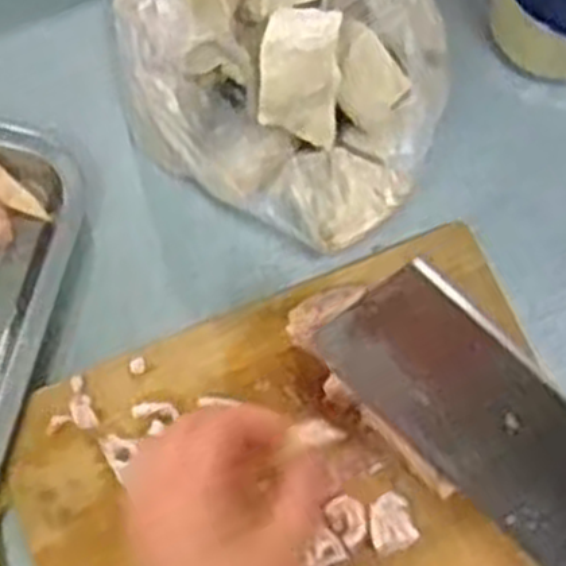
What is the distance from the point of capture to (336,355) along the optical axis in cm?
46.9

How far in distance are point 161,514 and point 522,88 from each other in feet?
1.10

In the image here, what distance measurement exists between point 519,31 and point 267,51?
0.18m

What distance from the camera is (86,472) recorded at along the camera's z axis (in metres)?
0.56

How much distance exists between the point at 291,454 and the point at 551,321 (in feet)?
0.60

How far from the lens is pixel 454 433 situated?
18.06 inches

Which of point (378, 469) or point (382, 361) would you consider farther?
point (378, 469)

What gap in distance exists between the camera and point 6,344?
0.58 metres

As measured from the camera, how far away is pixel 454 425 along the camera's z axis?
45.5 cm

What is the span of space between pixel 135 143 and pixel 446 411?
0.869ft

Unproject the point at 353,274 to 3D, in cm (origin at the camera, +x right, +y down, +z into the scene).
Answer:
(3.8, -0.5, 58.6)

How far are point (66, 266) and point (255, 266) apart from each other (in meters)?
0.10

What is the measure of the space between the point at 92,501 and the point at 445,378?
212mm

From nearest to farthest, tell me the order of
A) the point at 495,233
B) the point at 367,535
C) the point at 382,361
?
the point at 382,361, the point at 367,535, the point at 495,233

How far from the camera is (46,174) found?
2.007ft

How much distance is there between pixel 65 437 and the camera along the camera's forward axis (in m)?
0.56

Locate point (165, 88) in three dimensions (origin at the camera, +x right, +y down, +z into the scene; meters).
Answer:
(-0.063, -0.103, 0.568)

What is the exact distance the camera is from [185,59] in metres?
0.56

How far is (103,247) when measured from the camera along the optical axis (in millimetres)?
609

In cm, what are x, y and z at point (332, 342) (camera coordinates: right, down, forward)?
(2.1, 2.5, 46.7)

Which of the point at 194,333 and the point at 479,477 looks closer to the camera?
the point at 479,477

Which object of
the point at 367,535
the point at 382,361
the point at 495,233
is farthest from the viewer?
the point at 495,233
